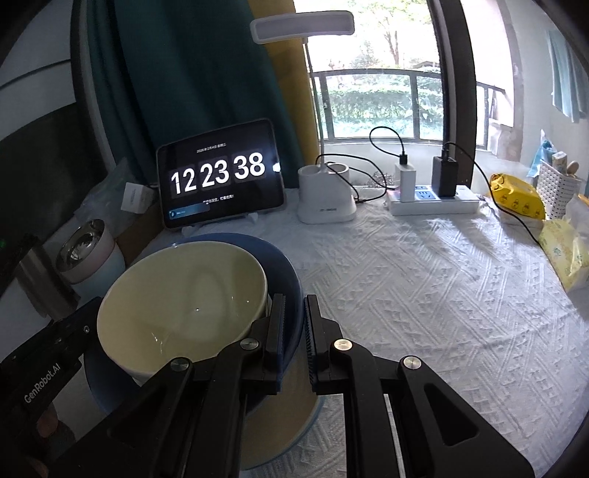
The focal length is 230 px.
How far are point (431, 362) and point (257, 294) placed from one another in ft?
0.559

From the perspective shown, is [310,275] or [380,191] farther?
[380,191]

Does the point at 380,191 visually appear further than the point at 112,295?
Yes

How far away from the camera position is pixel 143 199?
1.155 ft

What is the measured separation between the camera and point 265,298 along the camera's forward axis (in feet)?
0.386

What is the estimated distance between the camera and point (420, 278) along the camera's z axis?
0.242 meters

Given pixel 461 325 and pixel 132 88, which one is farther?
pixel 132 88

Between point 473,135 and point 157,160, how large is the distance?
0.709m

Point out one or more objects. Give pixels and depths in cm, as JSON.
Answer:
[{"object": "cream bowl", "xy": [183, 305], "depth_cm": 16.8}, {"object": "plate", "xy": [295, 423], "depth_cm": 11.3}, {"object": "blue bowl", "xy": [283, 264], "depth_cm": 14.9}, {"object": "power strip", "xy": [434, 200], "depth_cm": 33.1}]

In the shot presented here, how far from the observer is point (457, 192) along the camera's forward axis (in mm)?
340

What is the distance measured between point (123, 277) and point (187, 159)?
32.5 centimetres

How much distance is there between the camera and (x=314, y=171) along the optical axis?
406mm

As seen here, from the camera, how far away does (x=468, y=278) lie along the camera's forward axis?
22.1 centimetres

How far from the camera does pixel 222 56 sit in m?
0.296

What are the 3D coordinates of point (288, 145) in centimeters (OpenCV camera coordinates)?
(-0.6, -18.0, 40.5)

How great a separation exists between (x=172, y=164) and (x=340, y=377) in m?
0.461

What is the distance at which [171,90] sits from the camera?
0.345 meters

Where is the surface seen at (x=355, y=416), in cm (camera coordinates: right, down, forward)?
(1.7, 4.7, 4.5)
